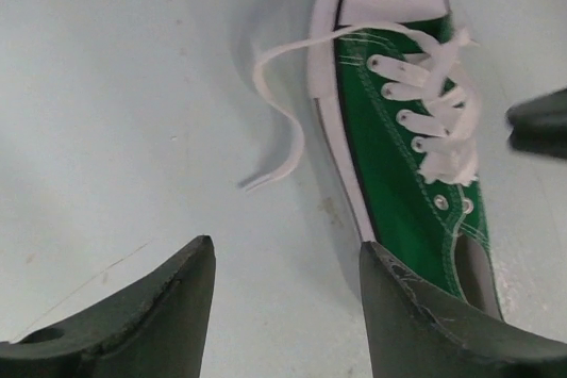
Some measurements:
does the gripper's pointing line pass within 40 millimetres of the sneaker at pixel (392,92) no
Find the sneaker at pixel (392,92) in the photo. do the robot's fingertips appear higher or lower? lower
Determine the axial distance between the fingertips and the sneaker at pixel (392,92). 122 millimetres
